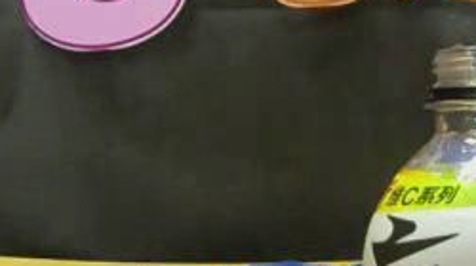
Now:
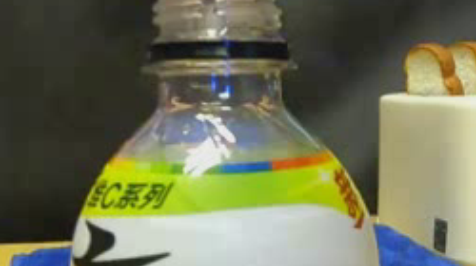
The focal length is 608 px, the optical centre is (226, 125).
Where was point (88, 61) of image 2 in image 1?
[290, 96]
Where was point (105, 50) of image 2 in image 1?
[307, 86]
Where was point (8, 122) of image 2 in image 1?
[216, 150]
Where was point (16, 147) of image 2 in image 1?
[223, 174]
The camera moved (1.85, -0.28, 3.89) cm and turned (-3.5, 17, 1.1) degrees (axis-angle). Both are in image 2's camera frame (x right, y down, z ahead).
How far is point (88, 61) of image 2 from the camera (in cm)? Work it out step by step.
In image 1: (290, 96)
Lens distortion: too large to triangulate
Estimated depth ≈ 60.6 cm
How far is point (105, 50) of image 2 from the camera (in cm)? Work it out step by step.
In image 1: (307, 86)
Lens distortion: too large to triangulate
Estimated depth ≈ 61.0 cm
